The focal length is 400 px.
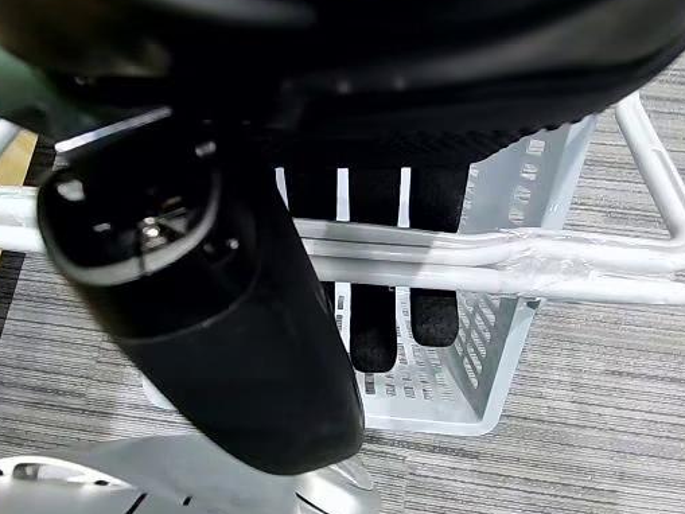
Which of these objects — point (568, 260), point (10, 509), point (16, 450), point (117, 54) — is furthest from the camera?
point (16, 450)

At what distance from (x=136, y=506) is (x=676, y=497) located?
722 mm

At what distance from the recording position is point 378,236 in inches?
4.00

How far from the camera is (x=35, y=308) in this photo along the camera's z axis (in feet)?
2.15

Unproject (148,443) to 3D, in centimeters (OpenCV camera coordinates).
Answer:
(-5.9, 5.7, 12.0)

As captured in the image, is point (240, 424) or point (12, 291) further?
point (12, 291)

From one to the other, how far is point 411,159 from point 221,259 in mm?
44

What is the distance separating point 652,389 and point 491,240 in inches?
25.77

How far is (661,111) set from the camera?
722mm

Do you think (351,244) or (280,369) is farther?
(351,244)

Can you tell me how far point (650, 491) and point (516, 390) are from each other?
0.22 metres

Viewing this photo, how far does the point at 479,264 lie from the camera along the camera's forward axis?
0.10 m

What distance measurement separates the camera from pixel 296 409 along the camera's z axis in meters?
0.07

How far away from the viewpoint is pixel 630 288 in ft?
0.38

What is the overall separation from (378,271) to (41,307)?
2.455 ft

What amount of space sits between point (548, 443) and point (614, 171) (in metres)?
0.46

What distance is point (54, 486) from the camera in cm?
8.9

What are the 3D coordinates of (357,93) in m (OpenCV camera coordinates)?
(0.002, -0.019, 0.050)

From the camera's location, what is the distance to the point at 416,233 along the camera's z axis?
0.10 metres

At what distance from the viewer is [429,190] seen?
4.31 inches

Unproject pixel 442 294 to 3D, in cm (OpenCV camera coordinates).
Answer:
(2.8, 1.0, 11.2)

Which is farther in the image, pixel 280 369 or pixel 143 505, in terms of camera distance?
pixel 143 505

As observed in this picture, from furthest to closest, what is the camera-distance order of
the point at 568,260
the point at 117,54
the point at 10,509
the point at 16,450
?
the point at 16,450 → the point at 568,260 → the point at 10,509 → the point at 117,54
